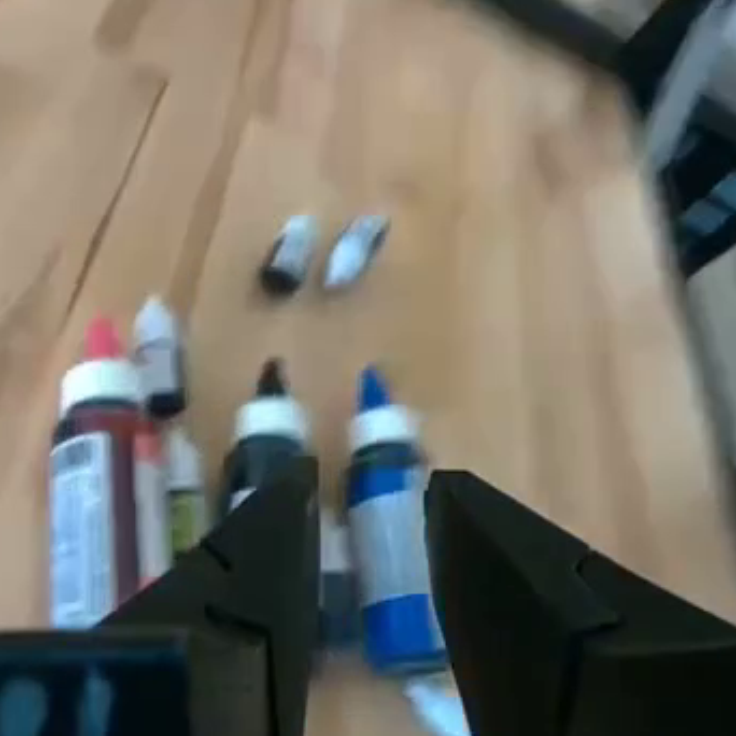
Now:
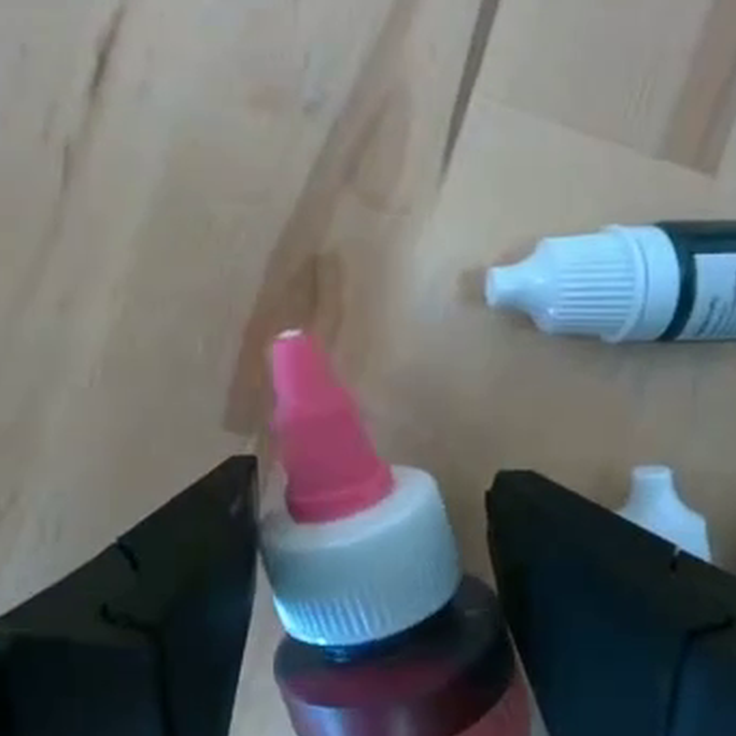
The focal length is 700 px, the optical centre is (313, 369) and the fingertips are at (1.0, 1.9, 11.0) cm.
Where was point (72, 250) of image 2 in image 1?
out of view
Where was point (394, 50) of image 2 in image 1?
[50, 271]
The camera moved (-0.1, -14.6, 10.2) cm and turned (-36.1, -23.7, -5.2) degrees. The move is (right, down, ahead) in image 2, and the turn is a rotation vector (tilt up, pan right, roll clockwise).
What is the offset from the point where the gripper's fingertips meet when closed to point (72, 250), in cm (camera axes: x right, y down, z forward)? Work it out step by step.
Match in image 1: out of view, so can't triangulate
Estimated depth ≈ 10.8 cm
Right of the camera = (x − centre x) × depth / focal length = (72 − 313) × 10.8 / 700 = -3.7 cm
Down from the camera = (y − centre y) × depth / focal length = (250 − 369) × 10.8 / 700 = -1.8 cm
From the fingertips = (right, down, depth) − fingertips = (-3.7, -1.8, 10.8) − (1.0, 1.9, 11.0) = (-4.7, -3.7, -0.2) cm
Is that point where the fingertips would close? no
